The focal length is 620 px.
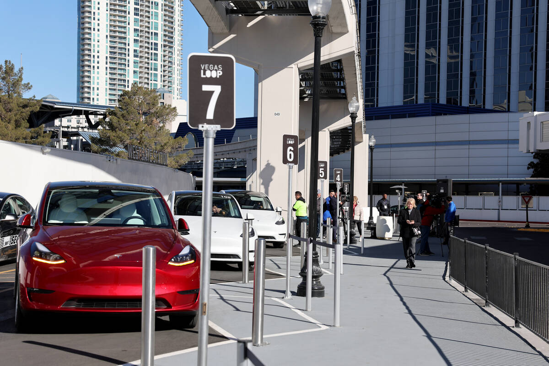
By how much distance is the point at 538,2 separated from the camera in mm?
72875

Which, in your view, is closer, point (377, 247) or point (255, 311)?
point (255, 311)

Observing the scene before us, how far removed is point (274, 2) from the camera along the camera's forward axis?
746 inches

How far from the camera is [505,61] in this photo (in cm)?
7581

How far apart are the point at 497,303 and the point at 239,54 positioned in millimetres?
14187

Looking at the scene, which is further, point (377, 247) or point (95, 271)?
point (377, 247)

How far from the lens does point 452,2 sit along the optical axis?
260ft

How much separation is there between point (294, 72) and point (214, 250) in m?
10.6

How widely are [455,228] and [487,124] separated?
35957mm

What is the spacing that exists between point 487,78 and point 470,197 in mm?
31242

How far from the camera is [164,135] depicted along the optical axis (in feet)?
222

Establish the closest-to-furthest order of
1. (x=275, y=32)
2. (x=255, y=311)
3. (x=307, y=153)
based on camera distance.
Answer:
(x=255, y=311), (x=275, y=32), (x=307, y=153)

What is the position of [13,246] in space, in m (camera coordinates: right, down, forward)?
(-5.40, 1.31, 12.74)

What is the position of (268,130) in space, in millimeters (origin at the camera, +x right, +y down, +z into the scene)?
(-195, -1791, 21047)

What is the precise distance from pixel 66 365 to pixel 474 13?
80.8m

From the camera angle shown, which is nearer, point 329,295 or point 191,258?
point 191,258

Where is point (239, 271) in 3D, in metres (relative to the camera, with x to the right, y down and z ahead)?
(-0.73, 1.86, 12.93)

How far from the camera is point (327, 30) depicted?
20.7 metres

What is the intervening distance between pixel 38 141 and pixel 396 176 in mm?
38776

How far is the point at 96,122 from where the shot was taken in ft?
235

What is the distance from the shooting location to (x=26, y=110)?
50.3 m

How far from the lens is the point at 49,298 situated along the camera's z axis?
6023 mm

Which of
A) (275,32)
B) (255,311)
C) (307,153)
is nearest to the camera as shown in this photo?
(255,311)
